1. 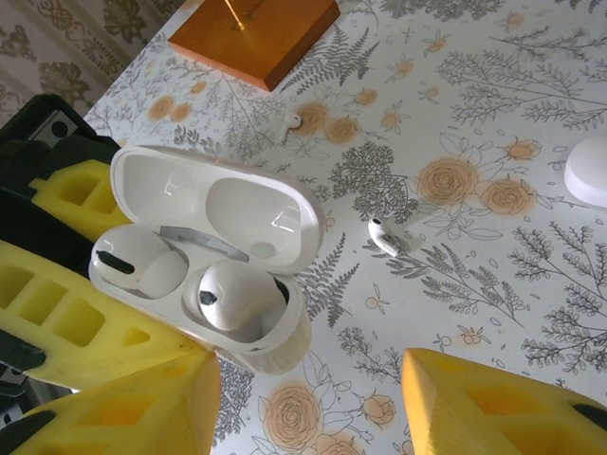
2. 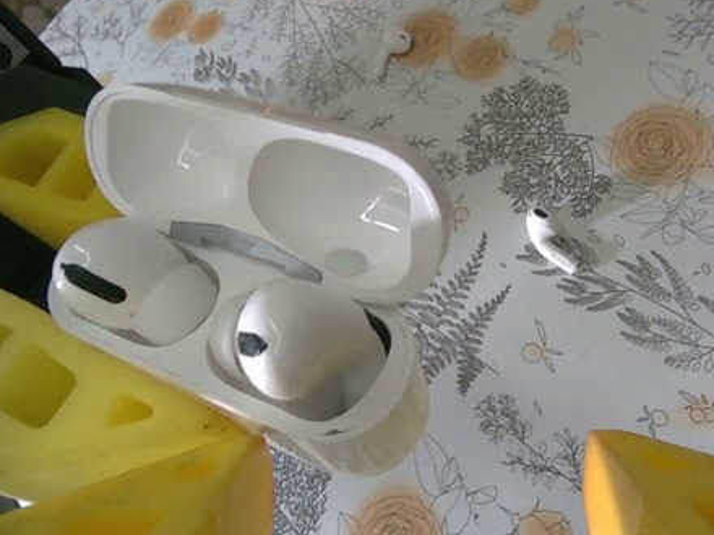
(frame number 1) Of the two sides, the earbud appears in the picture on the left.
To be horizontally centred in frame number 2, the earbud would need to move right.
